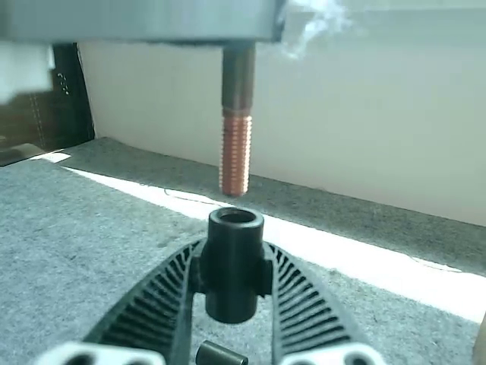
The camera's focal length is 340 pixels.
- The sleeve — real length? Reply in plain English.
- It's 4.0 cm long.
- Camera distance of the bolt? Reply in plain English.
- Approximately 10.5 cm.
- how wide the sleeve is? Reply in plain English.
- 2.1 cm, roughly.
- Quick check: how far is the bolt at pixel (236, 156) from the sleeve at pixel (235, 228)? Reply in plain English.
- Close to 2.4 cm.
